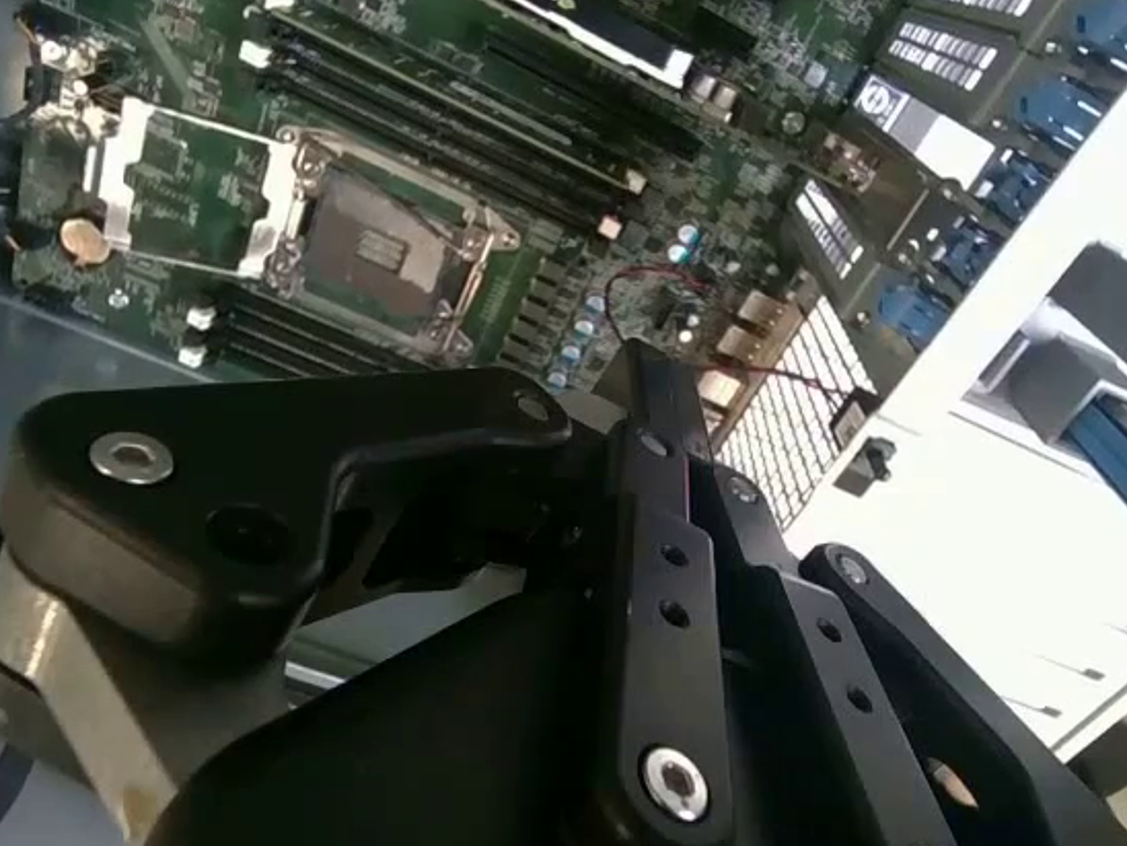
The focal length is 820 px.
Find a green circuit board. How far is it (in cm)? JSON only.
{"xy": [381, 17], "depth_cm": 29.6}
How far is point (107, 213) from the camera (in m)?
0.304
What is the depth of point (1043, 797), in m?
0.084
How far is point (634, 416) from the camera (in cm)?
12.2
